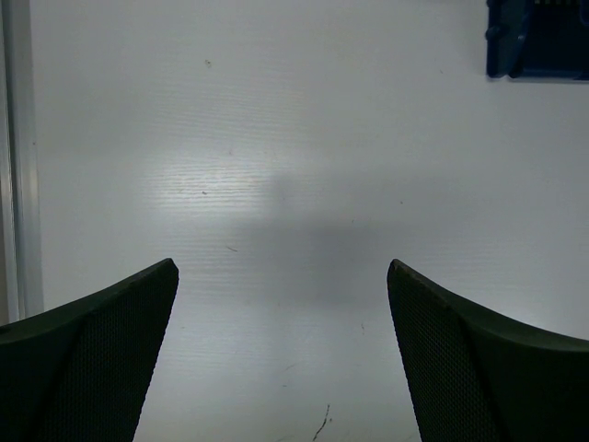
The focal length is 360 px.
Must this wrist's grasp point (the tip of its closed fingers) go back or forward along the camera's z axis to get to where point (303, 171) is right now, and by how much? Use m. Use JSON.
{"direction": "forward", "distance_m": 0.184}

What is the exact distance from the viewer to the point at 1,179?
1.055ft

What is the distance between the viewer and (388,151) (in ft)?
1.102

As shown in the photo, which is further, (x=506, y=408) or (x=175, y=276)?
(x=175, y=276)

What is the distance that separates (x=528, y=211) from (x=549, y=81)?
0.407 feet

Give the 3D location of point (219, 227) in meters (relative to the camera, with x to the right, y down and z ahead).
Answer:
(-0.069, 0.003, 0.333)

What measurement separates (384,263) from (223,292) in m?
0.154

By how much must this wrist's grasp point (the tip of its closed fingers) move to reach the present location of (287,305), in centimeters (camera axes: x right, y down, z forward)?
(0.0, 6.0, 19.3)

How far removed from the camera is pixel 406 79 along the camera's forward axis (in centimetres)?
33.1

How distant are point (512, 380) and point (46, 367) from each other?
88 mm

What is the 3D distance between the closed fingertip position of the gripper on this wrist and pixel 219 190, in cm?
19.8

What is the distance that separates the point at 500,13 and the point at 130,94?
0.335m

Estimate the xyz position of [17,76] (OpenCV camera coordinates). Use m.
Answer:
(-0.244, -0.130, 0.315)

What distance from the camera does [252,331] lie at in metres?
0.343

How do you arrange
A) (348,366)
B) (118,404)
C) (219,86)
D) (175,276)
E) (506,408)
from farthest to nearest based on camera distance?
(348,366) → (219,86) → (175,276) → (118,404) → (506,408)

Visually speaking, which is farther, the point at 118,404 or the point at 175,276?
the point at 175,276

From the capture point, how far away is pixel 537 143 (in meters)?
0.344

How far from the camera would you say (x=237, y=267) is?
13.28 inches

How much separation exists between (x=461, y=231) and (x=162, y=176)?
28.5cm

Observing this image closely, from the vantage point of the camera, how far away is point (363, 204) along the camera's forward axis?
0.339m

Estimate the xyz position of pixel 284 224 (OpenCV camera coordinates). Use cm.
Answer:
(-0.9, 0.0, 33.6)

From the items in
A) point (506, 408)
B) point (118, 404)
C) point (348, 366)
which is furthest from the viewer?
point (348, 366)

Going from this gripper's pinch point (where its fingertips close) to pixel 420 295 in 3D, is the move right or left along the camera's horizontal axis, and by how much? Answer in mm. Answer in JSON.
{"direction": "right", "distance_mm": 43}

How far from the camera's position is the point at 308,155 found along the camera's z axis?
0.332m

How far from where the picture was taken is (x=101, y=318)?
92 mm

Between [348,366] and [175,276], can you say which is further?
[348,366]

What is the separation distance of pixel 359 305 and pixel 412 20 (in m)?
0.268
